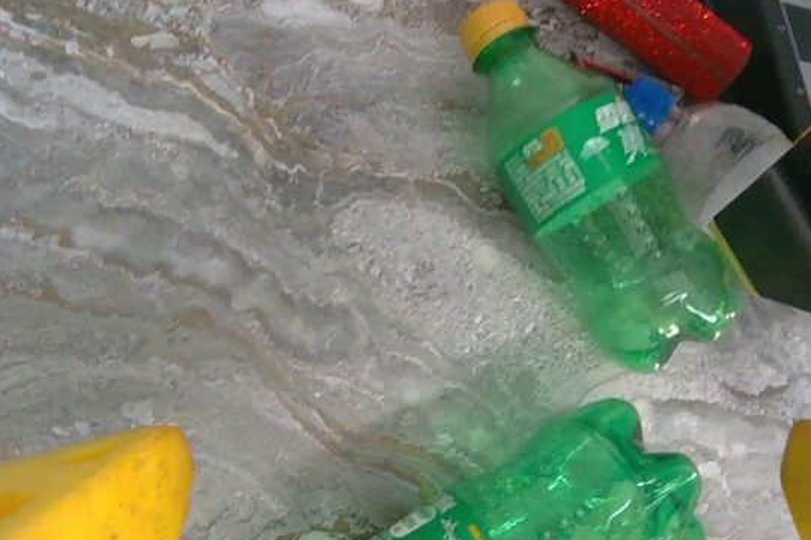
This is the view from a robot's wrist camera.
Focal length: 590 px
How about the orange-capped green bottle at (604, 196), does it exceed 4 centimeters across? True or false?
true
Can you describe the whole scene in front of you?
I'm looking down at a grey and white marble-patterned surface with brown veins, where two green plastic bottles are lying. Near the top right there is also a clear item with a blue cap, a glittery red cylindrical object and something dark at the edge. Yellow gripper fingers show at the lower left and right edges of my view.
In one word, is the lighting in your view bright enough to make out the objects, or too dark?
Bright
How long is it, the orange-capped green bottle at (604, 196)?
15.6 centimeters
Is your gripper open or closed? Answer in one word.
Open
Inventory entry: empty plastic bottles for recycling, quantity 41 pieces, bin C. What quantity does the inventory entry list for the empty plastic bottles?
41 pieces
